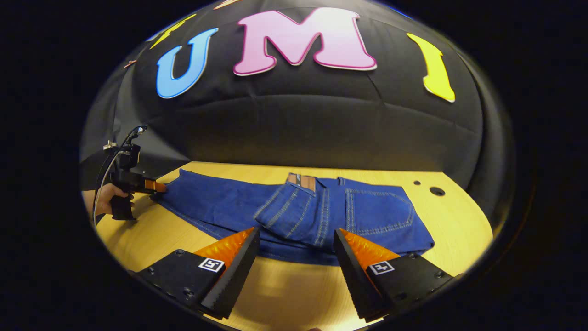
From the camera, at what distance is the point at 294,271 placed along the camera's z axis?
0.141 metres

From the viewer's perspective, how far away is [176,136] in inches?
18.08

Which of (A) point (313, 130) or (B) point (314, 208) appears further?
(A) point (313, 130)

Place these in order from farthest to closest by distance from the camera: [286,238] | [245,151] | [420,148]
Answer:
[245,151] > [420,148] > [286,238]

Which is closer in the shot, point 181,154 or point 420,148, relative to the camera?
point 420,148

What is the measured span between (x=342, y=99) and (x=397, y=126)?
16.5 centimetres

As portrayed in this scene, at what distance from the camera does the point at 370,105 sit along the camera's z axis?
285 millimetres

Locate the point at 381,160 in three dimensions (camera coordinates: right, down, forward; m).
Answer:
(0.246, -0.029, 0.368)

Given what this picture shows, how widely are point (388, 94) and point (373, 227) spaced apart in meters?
0.326

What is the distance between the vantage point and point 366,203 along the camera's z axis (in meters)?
0.227

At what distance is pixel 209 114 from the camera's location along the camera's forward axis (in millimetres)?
373

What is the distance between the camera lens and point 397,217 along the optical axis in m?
0.181

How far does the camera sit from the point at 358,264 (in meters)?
0.075

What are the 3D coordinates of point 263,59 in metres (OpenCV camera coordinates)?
(-0.077, -0.302, 0.255)

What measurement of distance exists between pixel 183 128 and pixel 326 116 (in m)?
0.514

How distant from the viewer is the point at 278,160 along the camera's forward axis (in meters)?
0.449

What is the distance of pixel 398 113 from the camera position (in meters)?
0.275

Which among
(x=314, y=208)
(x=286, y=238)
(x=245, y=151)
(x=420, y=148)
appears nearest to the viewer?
(x=286, y=238)

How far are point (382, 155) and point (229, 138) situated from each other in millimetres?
462

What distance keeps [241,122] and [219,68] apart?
8.03 inches

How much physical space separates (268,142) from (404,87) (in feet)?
1.363

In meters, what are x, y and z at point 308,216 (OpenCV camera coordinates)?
(0.019, 0.081, 0.212)

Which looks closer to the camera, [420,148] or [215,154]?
[420,148]
